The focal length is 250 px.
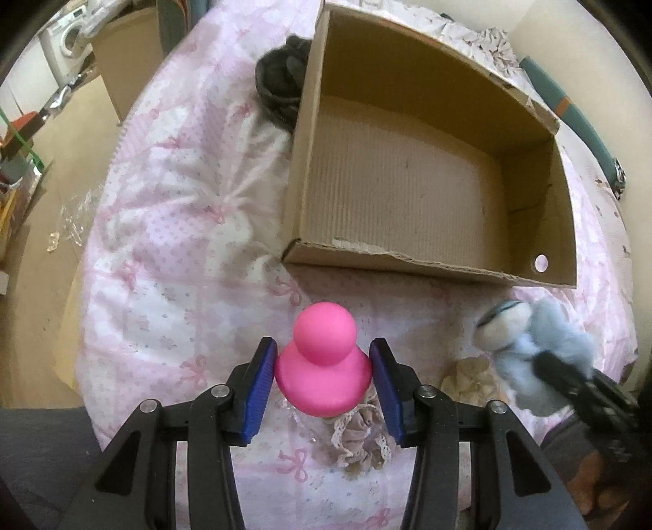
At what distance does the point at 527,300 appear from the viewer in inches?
9.16

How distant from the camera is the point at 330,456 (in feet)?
0.464

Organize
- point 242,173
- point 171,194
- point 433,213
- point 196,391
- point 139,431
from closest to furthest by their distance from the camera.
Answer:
1. point 139,431
2. point 196,391
3. point 171,194
4. point 242,173
5. point 433,213

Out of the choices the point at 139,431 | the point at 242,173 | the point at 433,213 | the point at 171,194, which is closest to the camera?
the point at 139,431

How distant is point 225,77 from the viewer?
0.698 feet

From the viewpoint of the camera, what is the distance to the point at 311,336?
0.099 m

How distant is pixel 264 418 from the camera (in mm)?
146

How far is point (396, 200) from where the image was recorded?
214 millimetres

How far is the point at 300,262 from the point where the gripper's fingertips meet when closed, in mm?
59

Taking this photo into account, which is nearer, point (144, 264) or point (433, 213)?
point (144, 264)

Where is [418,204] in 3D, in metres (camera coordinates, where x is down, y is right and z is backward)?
(-0.070, 0.090, -0.219)

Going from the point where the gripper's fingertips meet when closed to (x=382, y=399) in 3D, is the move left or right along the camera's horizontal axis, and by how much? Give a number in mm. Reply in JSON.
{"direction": "right", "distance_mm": 23}

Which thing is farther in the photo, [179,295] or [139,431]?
[179,295]

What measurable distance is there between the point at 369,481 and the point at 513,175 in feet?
1.210

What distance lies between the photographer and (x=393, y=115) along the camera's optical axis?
220mm

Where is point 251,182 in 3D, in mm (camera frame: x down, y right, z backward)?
(-81, -61, -197)

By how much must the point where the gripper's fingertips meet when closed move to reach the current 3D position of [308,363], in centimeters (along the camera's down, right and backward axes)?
(0.2, -0.6, 2.7)

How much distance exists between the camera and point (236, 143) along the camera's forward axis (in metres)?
0.206

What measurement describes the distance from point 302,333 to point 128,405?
145 mm

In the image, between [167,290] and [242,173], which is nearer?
[167,290]

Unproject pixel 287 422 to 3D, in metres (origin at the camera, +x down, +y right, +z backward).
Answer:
(0.098, -0.024, -0.148)

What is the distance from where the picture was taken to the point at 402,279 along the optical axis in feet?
0.641

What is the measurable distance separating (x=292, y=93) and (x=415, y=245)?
0.200m

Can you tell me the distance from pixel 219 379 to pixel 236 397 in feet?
0.280

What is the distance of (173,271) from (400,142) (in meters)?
0.236

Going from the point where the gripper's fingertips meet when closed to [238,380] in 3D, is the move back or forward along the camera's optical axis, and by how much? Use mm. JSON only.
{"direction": "back", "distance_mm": 45}

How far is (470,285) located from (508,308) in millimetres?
64
